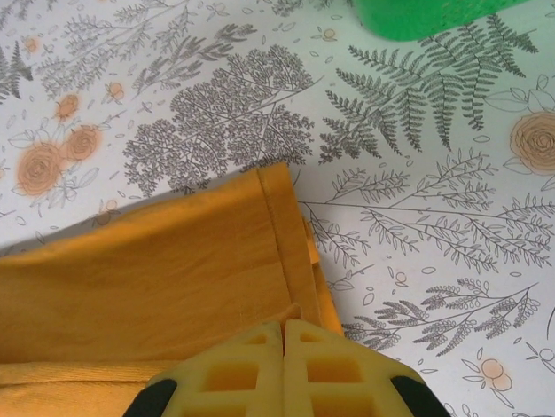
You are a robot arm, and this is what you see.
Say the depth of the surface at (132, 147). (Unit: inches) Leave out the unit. 10
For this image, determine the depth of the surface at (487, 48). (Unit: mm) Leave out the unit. 227
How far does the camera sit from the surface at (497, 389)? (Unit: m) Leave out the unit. 0.19
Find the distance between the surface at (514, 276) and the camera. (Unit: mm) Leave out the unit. 197
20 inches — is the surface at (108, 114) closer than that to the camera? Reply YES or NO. YES
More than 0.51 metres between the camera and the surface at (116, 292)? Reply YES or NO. NO
